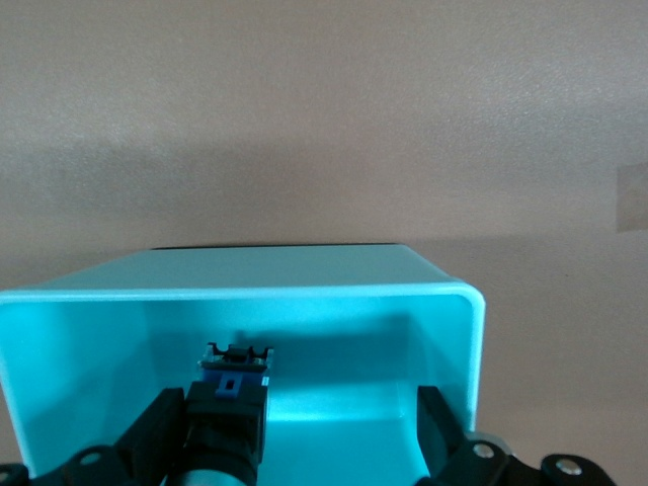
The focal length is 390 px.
To grasp the box located at x=444, y=304, the jaws have to slide right.
The depth of the box located at x=444, y=304 is 13.6 centimetres.
